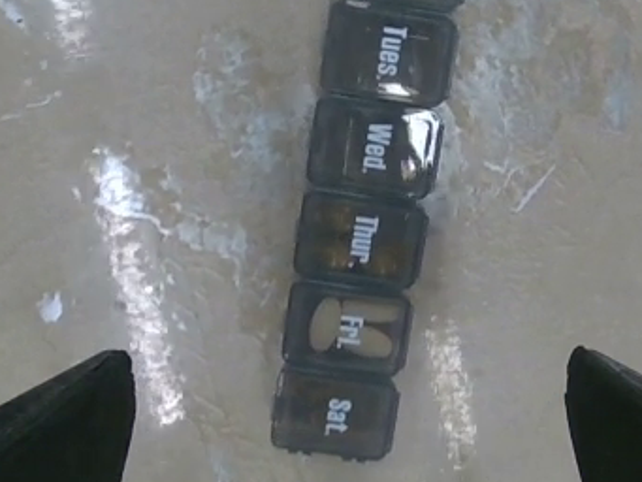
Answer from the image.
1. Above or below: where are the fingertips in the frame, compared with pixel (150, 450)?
above
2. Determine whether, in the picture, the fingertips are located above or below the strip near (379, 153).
below
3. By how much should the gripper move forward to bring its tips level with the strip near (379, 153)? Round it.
4 inches
